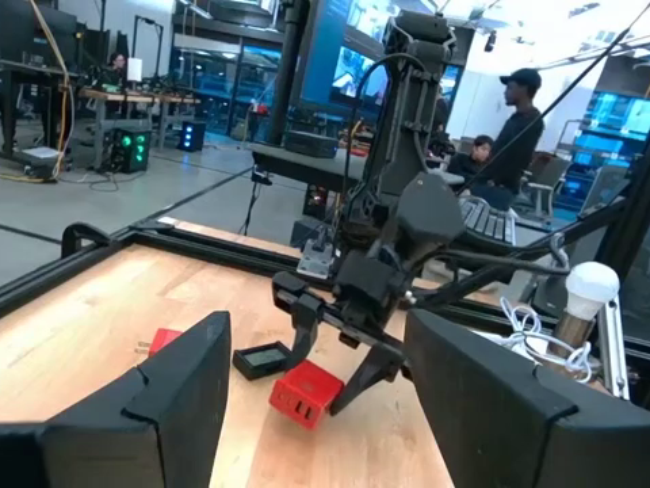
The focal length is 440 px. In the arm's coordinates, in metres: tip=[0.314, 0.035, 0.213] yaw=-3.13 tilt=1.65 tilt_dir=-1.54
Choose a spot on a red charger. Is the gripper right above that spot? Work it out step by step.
Red charger: pixel (306, 391)
Going straight down, the gripper lands: below the picture
Error right in the picture: about 0.047 m
Error up in the picture: about 0.227 m
Picture right, in the arm's axes = (cos(yaw), sin(yaw)) = (cos(-3.13), sin(-3.13)) = (-1.000, -0.012)
Picture up, in the arm's axes = (-sin(yaw), cos(yaw)) = (0.012, -1.000)
Move = error right * picture right + error up * picture up = 0.047 * (-1.000, -0.012) + 0.227 * (0.012, -1.000) = (-0.044, -0.228) m
Goal = tip + move = (0.314, 0.035) + (-0.044, -0.228) = (0.270, -0.193) m
Length of the move = sqrt((-0.044)^2 + (-0.228)^2) = 0.232 m
Lined up (within 0.02 m)? 0.232 >= 0.02, so no
